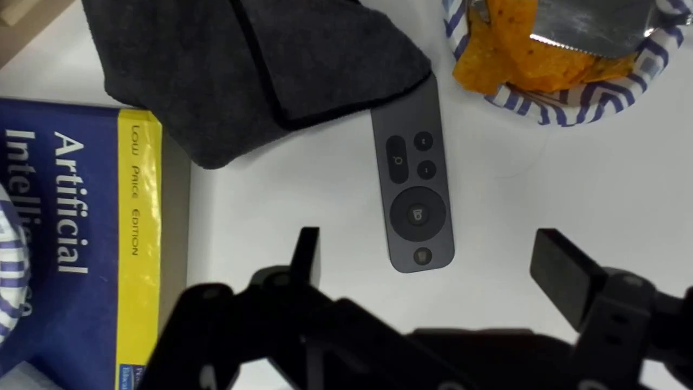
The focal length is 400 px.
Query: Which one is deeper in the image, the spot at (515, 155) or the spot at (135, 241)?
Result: the spot at (515, 155)
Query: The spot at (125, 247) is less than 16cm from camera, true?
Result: Nope
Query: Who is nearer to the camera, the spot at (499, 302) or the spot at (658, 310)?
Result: That's the spot at (658, 310).
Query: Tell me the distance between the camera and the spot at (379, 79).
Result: It's 23.0cm away.
